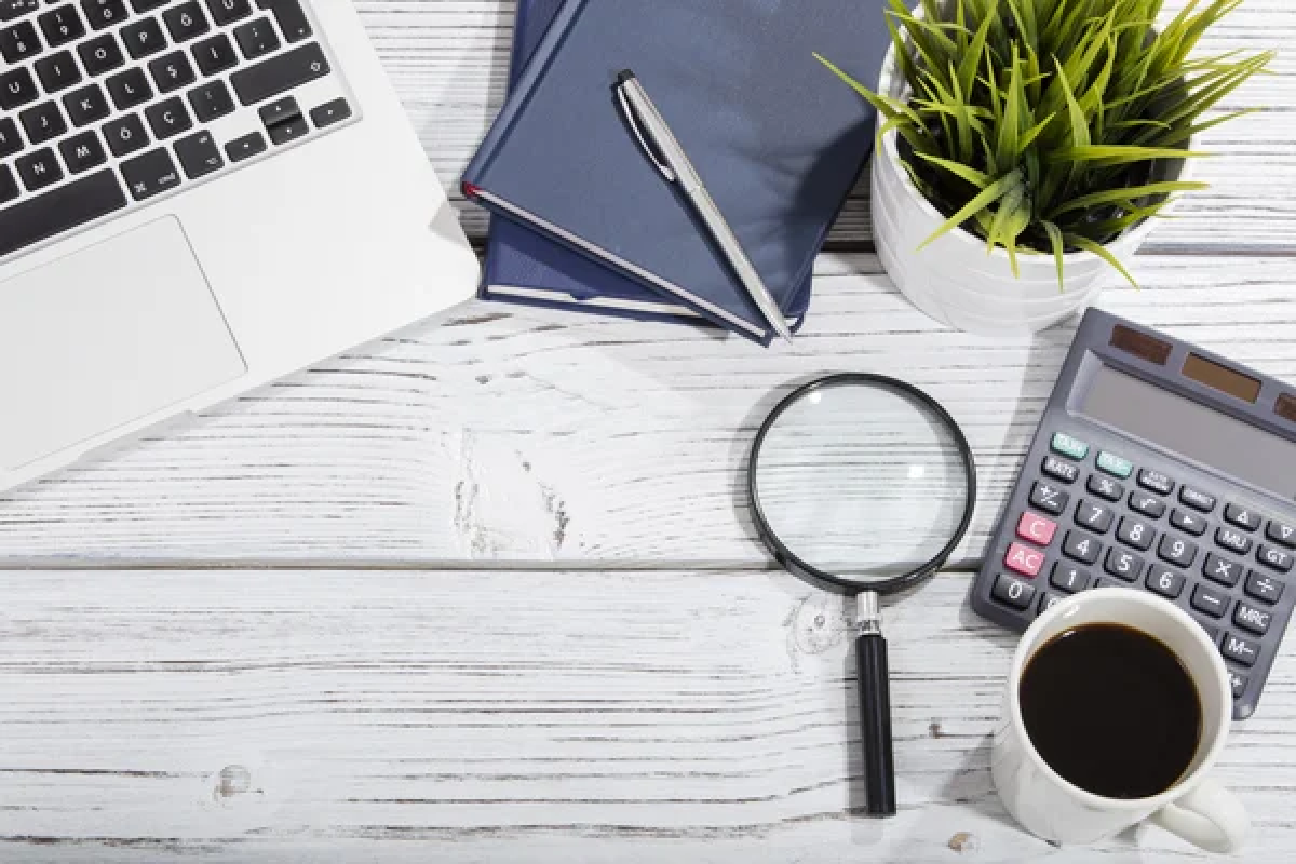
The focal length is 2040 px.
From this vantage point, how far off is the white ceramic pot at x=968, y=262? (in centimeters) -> 83.4 cm
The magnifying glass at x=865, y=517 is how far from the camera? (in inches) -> 35.0 in
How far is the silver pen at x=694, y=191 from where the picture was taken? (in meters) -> 0.874 m
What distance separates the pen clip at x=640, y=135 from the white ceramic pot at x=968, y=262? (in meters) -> 0.154 m
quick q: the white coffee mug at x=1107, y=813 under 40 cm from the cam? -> No
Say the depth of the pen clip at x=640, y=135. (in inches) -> 34.7 in
